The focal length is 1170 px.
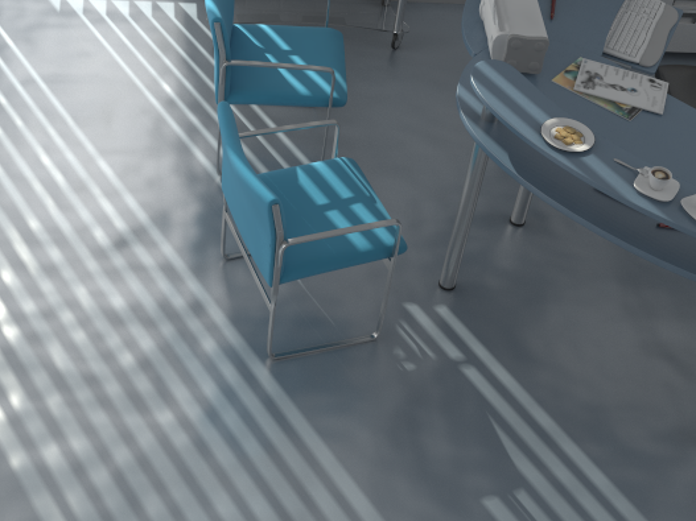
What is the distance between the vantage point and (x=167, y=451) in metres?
3.55

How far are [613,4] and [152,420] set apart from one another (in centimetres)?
224

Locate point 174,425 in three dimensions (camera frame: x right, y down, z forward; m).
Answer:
(-0.54, 0.51, 3.63)

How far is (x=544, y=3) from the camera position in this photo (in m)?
4.25

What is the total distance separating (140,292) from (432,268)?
1054 millimetres

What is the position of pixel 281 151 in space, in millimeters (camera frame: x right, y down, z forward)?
(-262, -436, 4663)

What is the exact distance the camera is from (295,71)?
14.3ft

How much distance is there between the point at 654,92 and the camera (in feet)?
12.8

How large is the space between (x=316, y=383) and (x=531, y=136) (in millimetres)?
1073

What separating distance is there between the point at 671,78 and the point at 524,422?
1.62 meters

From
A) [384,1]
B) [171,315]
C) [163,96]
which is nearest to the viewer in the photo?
[171,315]

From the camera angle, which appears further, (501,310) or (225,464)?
(501,310)

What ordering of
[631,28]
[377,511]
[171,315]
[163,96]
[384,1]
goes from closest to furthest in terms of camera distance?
[377,511] < [171,315] < [631,28] < [163,96] < [384,1]

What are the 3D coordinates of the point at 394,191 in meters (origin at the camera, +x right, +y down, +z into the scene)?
(0.18, -0.27, 4.56)

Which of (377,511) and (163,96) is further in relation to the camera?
(163,96)

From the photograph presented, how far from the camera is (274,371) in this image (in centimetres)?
383

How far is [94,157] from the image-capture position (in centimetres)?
450

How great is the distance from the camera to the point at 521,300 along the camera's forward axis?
13.8 feet

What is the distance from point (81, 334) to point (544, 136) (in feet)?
5.35

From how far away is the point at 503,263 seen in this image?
434 centimetres

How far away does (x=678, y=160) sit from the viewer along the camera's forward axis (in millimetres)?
3658

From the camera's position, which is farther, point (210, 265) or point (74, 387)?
point (210, 265)

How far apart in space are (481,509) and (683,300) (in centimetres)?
130
